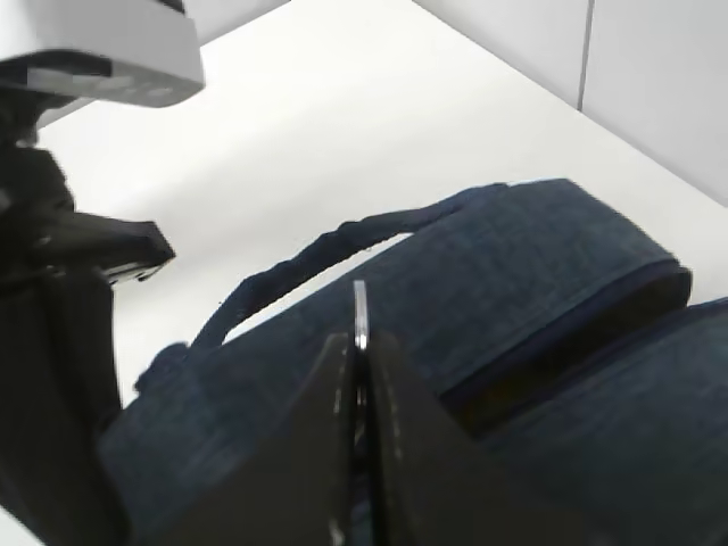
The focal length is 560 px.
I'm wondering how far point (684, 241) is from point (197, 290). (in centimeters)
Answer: Straight-line distance, point (197, 290) to point (684, 241): 38.3 centimetres.
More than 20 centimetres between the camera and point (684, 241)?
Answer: yes
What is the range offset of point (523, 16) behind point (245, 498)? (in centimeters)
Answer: Depth-wise, point (523, 16) exceeds point (245, 498) by 46.0 centimetres.
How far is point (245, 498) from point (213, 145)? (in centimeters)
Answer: Point (213, 145) lies at a distance from point (245, 498) of about 58.7 centimetres.
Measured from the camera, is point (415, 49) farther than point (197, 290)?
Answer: yes
